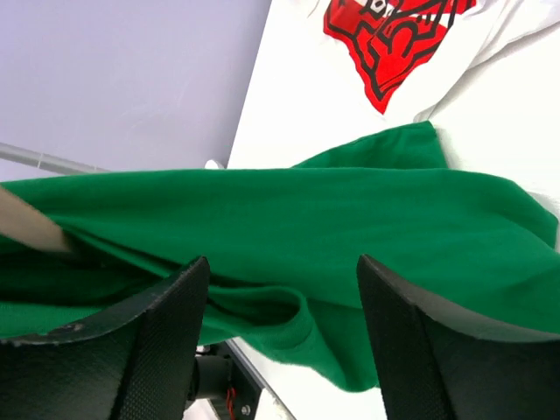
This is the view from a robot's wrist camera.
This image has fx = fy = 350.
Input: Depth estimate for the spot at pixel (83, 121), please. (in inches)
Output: approx. 24.8 in
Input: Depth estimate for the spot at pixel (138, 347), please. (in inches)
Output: approx. 3.0 in
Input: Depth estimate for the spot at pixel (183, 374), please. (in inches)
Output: approx. 4.3 in
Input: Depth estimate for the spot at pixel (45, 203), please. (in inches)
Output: approx. 6.4 in
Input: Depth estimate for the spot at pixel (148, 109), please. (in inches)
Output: approx. 26.9 in
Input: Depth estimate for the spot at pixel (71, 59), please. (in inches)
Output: approx. 23.6 in
